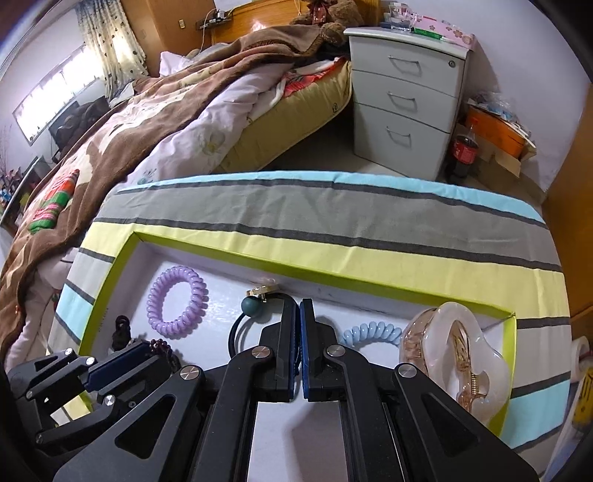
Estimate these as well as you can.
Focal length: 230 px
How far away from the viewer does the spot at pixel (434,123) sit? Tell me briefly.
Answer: 0.566 m, roughly.
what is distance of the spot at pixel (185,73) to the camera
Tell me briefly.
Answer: Approximately 0.795 m.
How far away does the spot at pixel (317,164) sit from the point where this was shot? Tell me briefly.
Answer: Estimated at 0.920 m.
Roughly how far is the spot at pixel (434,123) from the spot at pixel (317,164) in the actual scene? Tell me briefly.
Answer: About 0.515 m.
